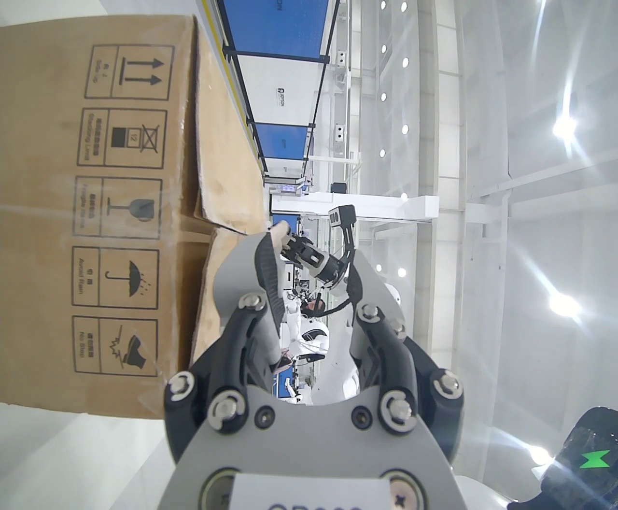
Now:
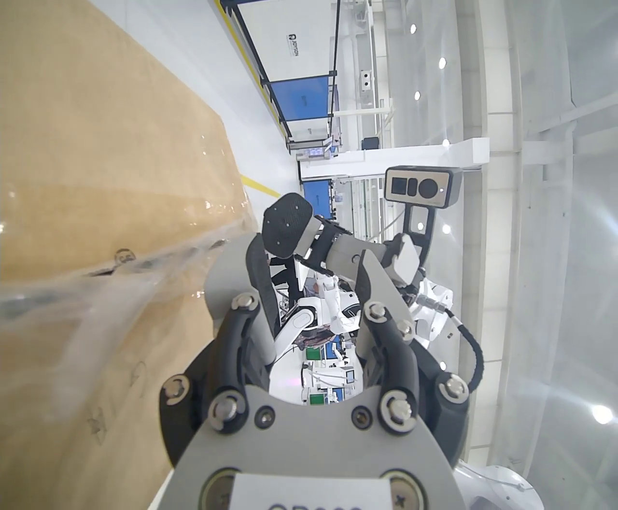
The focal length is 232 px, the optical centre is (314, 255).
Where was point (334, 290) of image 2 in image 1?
[296, 313]
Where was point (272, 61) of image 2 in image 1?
[260, 106]
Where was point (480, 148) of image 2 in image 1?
[431, 204]
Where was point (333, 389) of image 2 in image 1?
hidden
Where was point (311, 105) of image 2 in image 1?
[289, 148]
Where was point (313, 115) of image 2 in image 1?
[289, 156]
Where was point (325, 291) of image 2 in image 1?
[288, 314]
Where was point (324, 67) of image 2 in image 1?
[305, 119]
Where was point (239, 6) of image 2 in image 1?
[239, 56]
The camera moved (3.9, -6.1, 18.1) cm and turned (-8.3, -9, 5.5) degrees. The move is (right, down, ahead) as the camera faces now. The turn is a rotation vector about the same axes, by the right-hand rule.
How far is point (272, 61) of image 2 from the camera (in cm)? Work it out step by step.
In image 1: (260, 106)
Lens distortion: too large to triangulate
Estimated depth ~ 302.6 cm
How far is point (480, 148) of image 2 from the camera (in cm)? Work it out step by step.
In image 1: (431, 204)
Lens distortion: small
Without the rotation = (431, 204) rotated by (8.3, 9, -5.5) degrees = (481, 145)
Disparity in y = 145 - 148 = -3 px, too small to triangulate
Estimated depth ~ 444.2 cm
